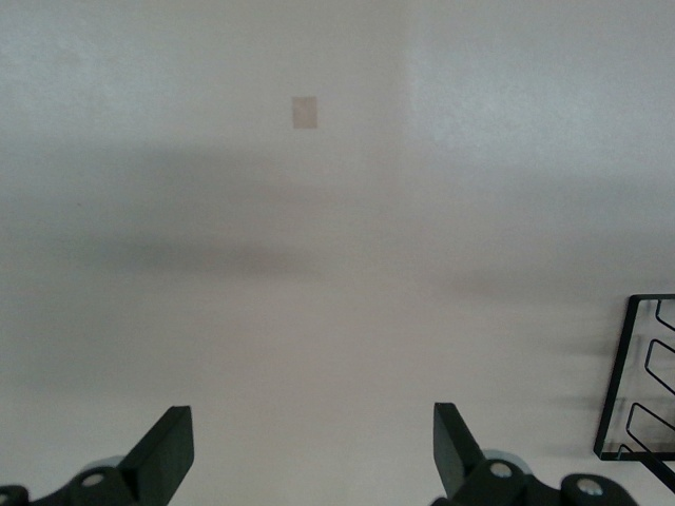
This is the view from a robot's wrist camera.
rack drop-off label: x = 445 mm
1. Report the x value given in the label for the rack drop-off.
The rack drop-off label gives an x value of 445 mm.
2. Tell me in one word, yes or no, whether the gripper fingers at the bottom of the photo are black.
Yes
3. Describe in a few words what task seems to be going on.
Possibly approaching a black wire rack
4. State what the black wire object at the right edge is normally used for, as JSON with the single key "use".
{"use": "holding or organizing items"}
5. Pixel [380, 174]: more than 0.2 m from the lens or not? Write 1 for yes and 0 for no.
1
